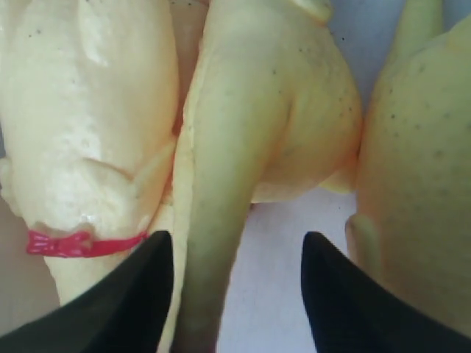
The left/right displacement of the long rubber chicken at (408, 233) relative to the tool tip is 5 cm to the right.
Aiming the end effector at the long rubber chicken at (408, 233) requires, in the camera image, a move up.
